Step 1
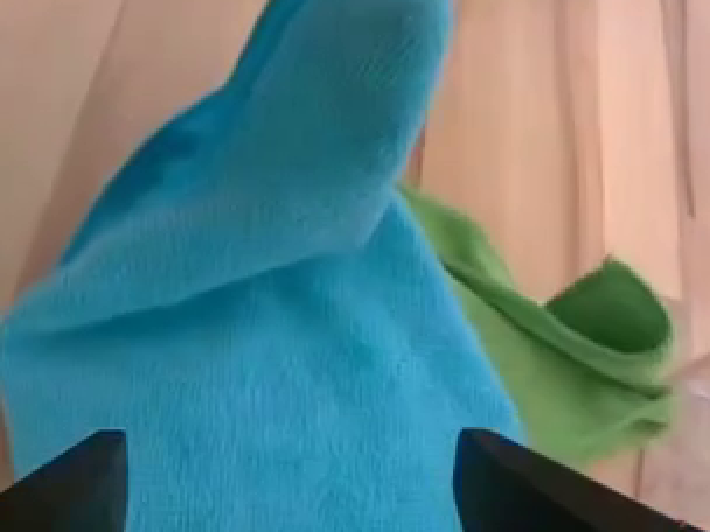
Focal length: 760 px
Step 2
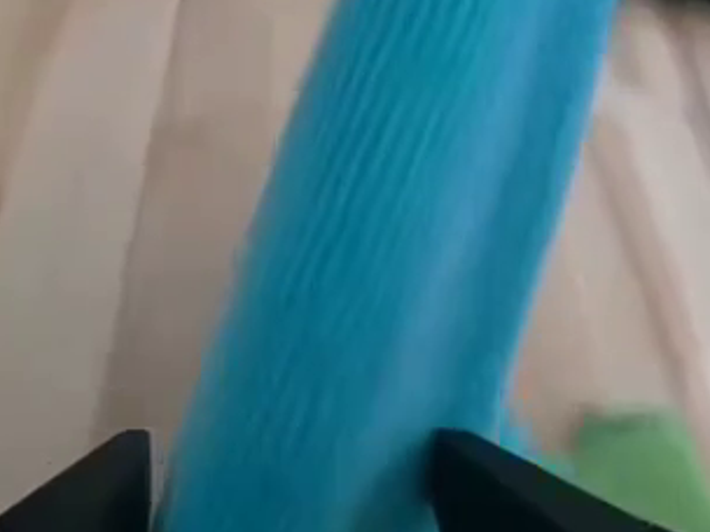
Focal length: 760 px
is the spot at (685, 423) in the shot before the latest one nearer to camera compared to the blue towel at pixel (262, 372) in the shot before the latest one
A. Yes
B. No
B
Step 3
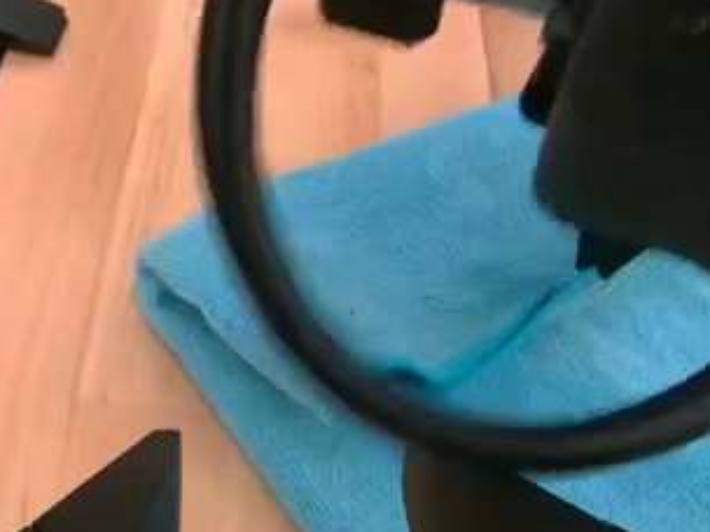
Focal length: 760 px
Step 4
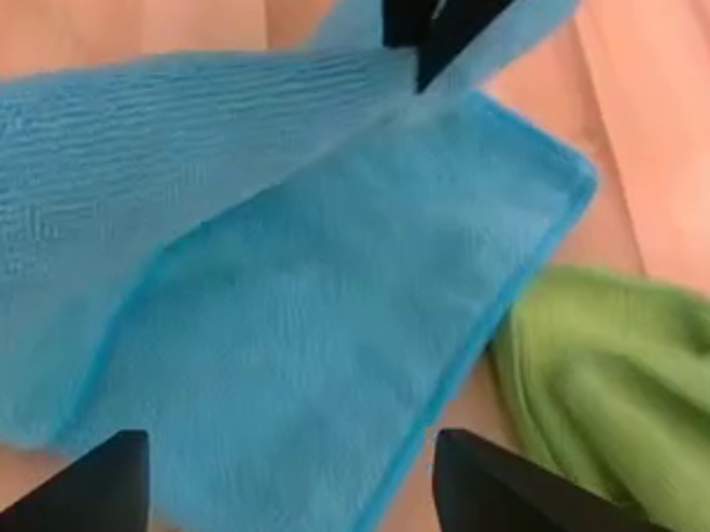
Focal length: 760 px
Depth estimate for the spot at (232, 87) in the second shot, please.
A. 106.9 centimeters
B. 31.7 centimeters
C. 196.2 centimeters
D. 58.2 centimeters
B
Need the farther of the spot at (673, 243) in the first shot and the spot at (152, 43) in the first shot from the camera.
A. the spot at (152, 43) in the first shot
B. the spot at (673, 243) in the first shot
B
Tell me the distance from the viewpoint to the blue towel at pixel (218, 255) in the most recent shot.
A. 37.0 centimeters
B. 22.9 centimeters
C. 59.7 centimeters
B
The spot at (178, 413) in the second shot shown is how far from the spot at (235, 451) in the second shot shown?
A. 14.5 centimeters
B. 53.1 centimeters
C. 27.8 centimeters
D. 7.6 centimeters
A
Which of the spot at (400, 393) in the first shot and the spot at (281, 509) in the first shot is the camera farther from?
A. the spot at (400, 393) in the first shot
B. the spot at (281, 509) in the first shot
A
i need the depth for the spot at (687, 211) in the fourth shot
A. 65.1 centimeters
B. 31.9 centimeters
B
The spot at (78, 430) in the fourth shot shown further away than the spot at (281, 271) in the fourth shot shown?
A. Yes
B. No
B
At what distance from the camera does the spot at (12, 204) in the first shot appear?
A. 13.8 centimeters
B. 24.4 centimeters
B
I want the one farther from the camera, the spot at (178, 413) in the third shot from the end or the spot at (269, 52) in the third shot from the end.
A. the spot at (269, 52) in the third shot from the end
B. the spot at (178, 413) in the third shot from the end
A
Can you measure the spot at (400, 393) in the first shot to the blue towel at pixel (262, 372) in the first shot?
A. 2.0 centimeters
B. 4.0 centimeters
B
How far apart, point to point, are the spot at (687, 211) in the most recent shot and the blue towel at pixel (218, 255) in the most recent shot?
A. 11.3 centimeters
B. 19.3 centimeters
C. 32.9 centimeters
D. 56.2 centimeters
B
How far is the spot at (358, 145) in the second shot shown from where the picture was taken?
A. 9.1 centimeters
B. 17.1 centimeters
A
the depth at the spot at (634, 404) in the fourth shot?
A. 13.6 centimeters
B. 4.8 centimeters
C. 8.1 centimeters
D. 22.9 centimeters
D
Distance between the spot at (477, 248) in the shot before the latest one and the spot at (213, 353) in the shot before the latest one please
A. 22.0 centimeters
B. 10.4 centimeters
B
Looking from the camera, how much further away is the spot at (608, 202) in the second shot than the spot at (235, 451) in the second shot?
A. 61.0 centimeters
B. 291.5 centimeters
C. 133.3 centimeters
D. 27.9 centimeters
D
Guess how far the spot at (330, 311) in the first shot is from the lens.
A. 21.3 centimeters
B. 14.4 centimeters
A
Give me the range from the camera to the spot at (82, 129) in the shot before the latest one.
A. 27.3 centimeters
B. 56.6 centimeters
A
